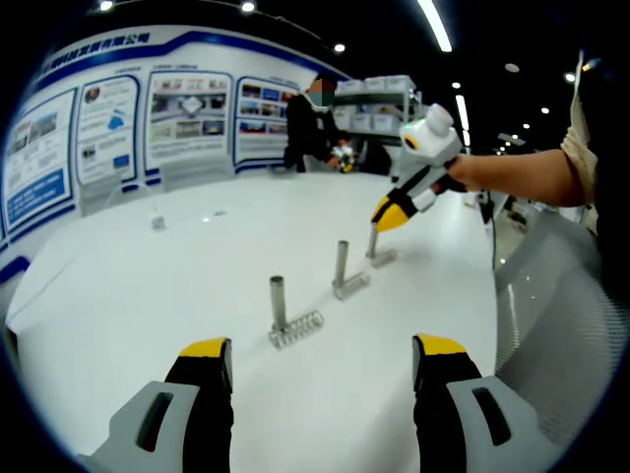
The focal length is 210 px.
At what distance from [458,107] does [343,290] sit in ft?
15.610

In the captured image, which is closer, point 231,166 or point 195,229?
point 195,229

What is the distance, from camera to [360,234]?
0.418 meters

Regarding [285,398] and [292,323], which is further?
[292,323]

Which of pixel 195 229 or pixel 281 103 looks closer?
pixel 195 229

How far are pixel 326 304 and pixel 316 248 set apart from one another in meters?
0.139

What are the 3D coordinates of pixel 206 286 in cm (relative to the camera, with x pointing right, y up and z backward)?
(-14.1, -5.6, -23.1)

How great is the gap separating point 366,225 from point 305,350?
355 mm

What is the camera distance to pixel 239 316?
0.194 m

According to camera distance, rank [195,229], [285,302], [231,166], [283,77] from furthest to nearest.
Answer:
[283,77], [231,166], [195,229], [285,302]

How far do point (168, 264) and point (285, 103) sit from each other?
2705 millimetres

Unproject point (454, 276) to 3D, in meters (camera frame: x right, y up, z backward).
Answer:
(0.219, -0.056, -0.282)

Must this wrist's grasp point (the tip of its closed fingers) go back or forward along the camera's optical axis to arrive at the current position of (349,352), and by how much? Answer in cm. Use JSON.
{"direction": "forward", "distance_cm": 4.9}

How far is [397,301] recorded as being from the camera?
23.1cm

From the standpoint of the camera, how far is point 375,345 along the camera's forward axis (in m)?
0.171

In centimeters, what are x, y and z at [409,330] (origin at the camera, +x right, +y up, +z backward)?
(9.3, -9.2, -18.7)

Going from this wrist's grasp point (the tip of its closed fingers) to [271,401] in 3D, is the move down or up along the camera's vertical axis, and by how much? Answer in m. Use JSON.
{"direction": "down", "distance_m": 0.057}

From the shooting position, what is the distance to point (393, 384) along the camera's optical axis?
0.131 m

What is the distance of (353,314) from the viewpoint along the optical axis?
0.210 metres

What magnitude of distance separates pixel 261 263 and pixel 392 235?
27.8cm

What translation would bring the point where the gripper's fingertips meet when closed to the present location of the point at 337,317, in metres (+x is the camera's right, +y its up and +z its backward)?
(0.016, -0.020, -0.090)

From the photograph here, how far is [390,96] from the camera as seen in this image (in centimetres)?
198.3

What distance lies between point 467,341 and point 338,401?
0.496 feet

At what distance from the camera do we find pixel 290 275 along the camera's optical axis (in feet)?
0.888

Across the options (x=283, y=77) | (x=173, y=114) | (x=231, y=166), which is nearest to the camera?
(x=231, y=166)

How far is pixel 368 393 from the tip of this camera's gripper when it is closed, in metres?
0.068

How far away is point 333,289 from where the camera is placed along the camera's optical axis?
24.7 centimetres
